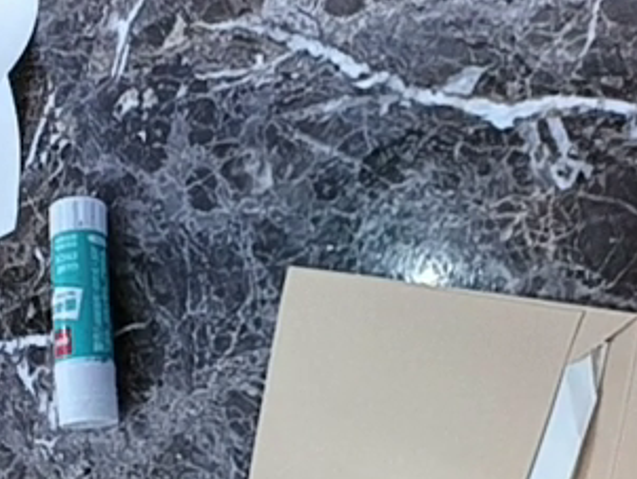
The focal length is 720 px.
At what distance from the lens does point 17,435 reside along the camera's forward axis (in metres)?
0.305

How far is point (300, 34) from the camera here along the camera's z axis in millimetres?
247

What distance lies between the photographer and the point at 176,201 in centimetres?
26.7

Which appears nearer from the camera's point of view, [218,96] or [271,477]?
[271,477]

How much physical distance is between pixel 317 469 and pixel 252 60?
0.145 meters

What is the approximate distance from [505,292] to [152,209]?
14.6 cm

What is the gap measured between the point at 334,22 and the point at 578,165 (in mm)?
102

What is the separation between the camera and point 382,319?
0.201m

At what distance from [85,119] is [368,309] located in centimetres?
18.1

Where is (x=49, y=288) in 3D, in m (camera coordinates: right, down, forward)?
(-0.120, 0.020, 0.308)

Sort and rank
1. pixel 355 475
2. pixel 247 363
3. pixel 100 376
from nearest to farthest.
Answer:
pixel 355 475 < pixel 247 363 < pixel 100 376

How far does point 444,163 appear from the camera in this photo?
203 mm

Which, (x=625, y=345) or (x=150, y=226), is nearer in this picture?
(x=625, y=345)

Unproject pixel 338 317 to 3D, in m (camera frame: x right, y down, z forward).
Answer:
(0.006, 0.023, 0.211)

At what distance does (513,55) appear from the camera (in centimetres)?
19.7

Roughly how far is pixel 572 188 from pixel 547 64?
0.122ft

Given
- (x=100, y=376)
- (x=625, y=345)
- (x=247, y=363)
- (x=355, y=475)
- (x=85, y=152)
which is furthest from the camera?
(x=85, y=152)

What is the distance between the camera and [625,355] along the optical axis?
15.9 centimetres

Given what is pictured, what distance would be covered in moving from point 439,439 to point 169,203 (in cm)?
14.0

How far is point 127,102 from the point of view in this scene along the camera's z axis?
30.0 centimetres

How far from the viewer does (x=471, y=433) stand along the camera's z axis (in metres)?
0.178

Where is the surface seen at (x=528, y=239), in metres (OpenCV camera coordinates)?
(0.054, -0.001, 0.183)

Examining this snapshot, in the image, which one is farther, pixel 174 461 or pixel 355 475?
pixel 174 461
